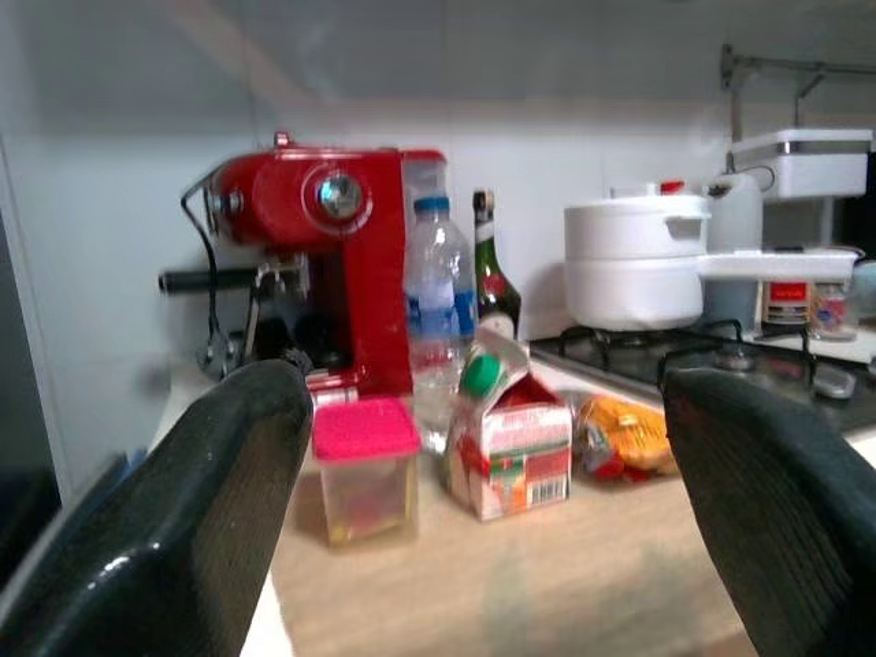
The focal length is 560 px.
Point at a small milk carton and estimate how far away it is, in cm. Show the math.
Position in the image: (509, 441)
Edges: (504, 515), (515, 343)
Size in pixels = sqrt((515 - 504)^2 + (515 - 343)^2) = 172 px
Actual size: about 11.3 cm
Depth = focal length * actual size / size in pixels = 560 * 11.3 / 172 = 36.8 cm
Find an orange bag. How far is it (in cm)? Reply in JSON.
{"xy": [623, 435], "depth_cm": 39.1}
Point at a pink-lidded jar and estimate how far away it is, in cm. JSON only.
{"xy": [363, 468], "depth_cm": 32.7}
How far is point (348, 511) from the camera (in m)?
0.329
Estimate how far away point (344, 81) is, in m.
0.826
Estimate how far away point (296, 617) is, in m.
0.292
